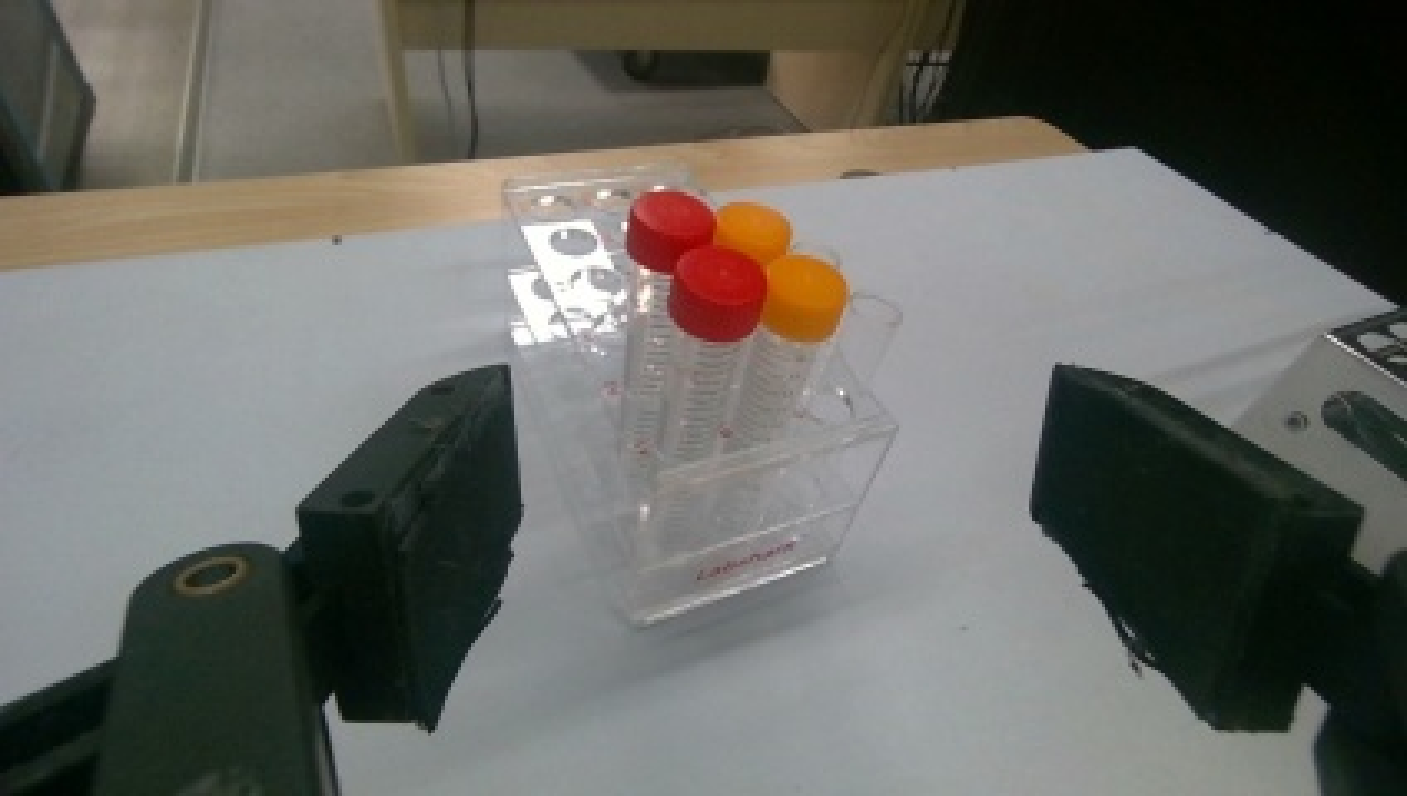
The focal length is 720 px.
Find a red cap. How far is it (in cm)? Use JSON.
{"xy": [721, 280], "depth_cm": 15.6}
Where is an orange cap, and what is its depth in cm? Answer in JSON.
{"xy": [808, 290], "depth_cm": 16.7}
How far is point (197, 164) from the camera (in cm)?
157.9
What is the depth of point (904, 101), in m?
1.87
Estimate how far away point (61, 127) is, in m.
1.35
